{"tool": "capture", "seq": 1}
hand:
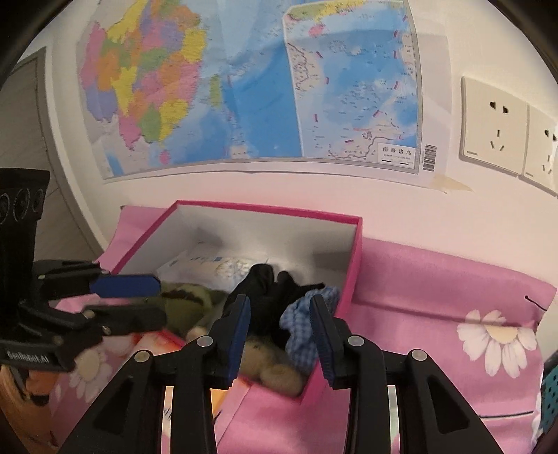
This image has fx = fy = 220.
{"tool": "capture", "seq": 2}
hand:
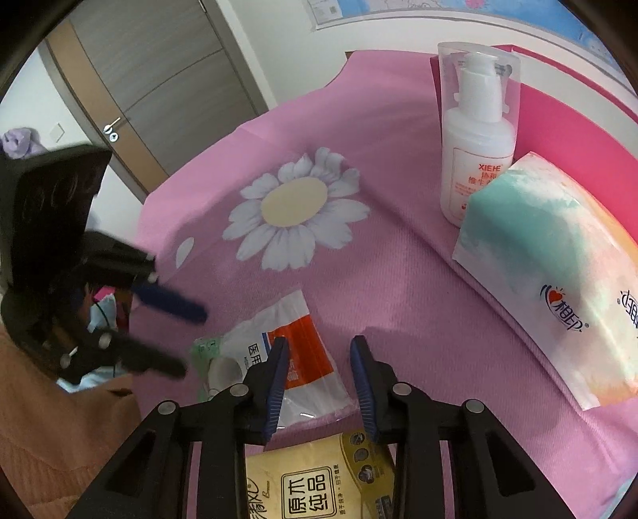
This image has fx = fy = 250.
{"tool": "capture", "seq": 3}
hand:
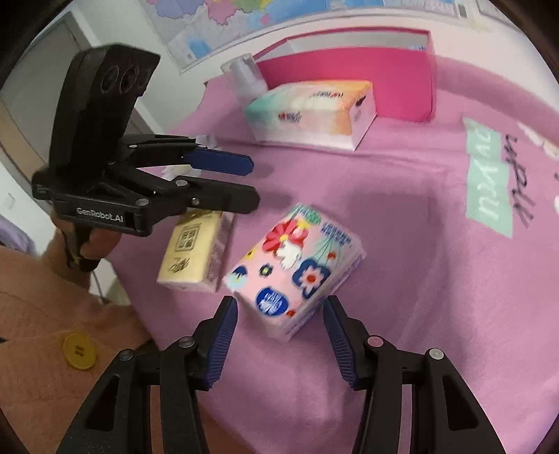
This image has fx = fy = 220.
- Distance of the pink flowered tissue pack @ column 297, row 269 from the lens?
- 12.0 centimeters.
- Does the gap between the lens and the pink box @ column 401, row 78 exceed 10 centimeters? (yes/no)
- Yes.
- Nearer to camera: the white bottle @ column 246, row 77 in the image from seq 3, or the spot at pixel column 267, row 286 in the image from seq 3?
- The spot at pixel column 267, row 286 in the image from seq 3.
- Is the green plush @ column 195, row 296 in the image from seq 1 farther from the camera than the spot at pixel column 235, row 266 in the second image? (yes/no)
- Yes.
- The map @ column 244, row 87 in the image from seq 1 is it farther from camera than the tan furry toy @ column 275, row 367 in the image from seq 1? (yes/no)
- Yes.
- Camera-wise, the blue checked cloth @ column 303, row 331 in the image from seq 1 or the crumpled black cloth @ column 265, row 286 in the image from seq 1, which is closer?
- The blue checked cloth.
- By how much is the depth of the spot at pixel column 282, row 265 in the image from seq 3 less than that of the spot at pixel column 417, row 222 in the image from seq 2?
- 2.5 centimeters.
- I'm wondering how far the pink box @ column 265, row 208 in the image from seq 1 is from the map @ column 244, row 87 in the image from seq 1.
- 15.3 centimeters.
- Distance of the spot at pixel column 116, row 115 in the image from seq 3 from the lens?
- 8.5 centimeters.
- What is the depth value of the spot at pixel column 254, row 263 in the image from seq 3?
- 13.1 centimeters.
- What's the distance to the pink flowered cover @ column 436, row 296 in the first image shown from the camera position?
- 21.8 centimeters.
